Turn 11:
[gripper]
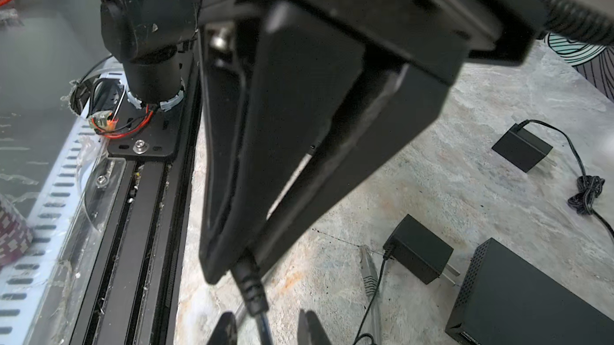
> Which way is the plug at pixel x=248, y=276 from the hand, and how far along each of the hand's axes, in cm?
0.4 cm to the left, 1.9 cm up and 0.1 cm forward.
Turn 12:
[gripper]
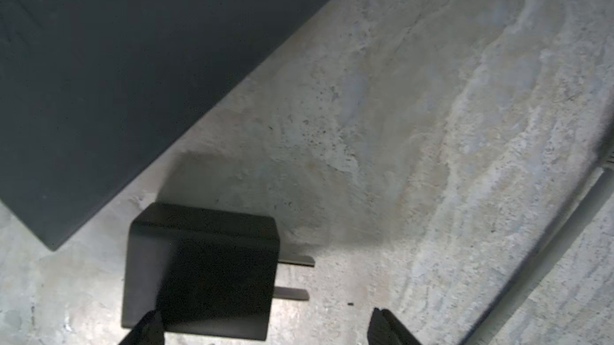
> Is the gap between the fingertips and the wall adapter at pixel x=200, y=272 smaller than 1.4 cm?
no
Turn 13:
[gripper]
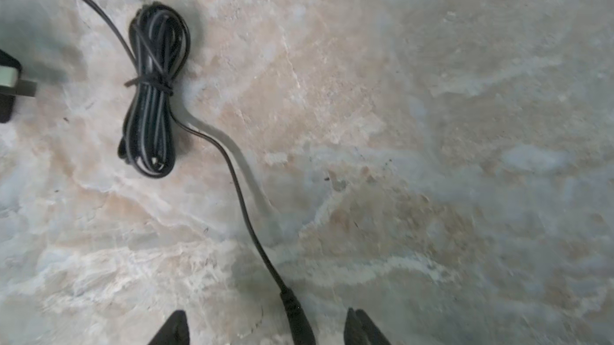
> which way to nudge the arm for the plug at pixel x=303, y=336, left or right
For the plug at pixel x=303, y=336, it's right.
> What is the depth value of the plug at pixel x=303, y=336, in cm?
About 12.4 cm from the camera.
